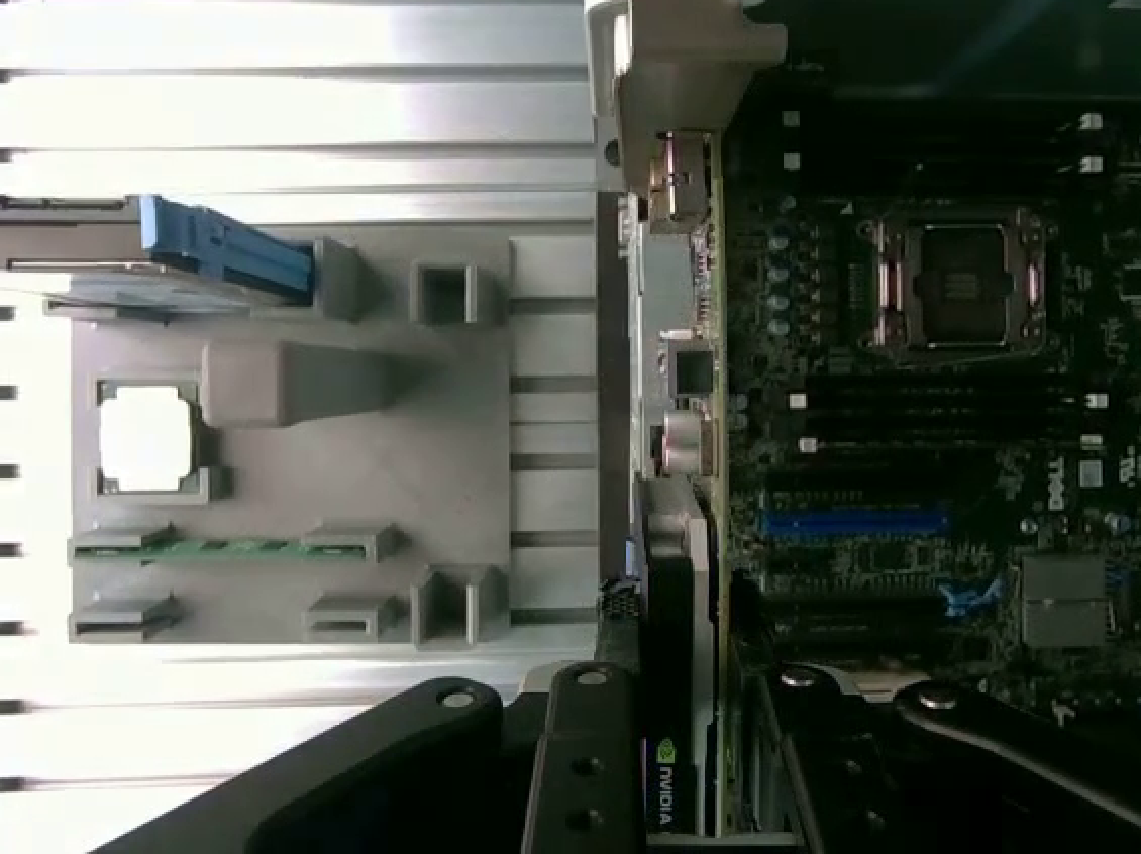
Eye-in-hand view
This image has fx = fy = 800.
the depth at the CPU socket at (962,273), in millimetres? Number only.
393
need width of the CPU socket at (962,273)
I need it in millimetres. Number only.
83
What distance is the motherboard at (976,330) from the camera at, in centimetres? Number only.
39.3
